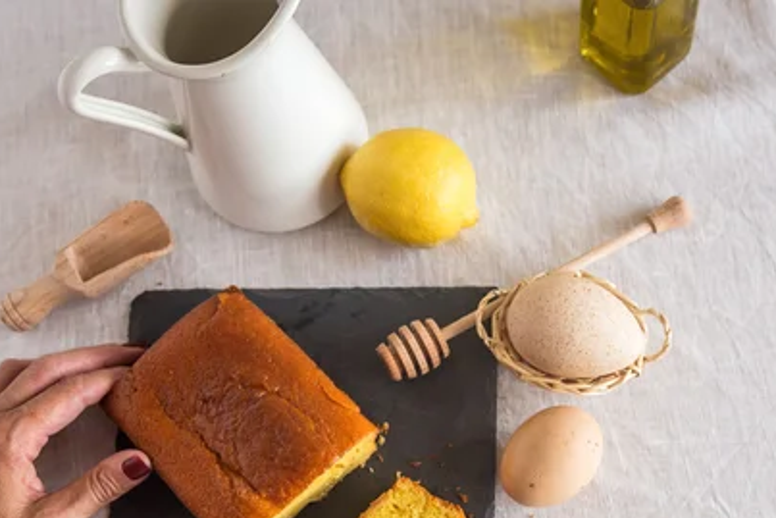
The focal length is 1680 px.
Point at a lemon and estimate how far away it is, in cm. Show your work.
Pixel: (411, 187)
Edge pixels: (341, 172), (474, 203)
Apparent size = √((474 − 341)² + (203 − 172)²) = 137 px
True size ≈ 6.9 cm
Distance = focal length × true size / apparent size = 1680 × 6.9 / 137 = 84.6 cm
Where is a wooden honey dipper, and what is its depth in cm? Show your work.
Pixel: (434, 339)
Edge pixels: (384, 362), (688, 208)
Apparent size = √((688 − 384)² + (362 − 208)²) = 341 px
True size ≈ 17.3 cm
Distance = focal length × true size / apparent size = 1680 × 17.3 / 341 = 85.2 cm
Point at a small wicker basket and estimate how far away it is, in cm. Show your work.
Pixel: (547, 380)
Edge pixels: (476, 330), (665, 353)
Apparent size = √((665 − 476)² + (353 − 330)²) = 190 px
True size ≈ 9.5 cm
Distance = focal length × true size / apparent size = 1680 × 9.5 / 190 = 84.0 cm
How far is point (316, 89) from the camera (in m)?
0.837
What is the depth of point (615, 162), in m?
0.900
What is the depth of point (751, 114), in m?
0.900
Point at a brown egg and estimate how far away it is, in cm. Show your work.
Pixel: (572, 328)
Edge pixels: (509, 310), (644, 347)
Apparent size = √((644 − 509)² + (347 − 310)²) = 140 px
True size ≈ 6.7 cm
Distance = focal length × true size / apparent size = 1680 × 6.7 / 140 = 80.4 cm
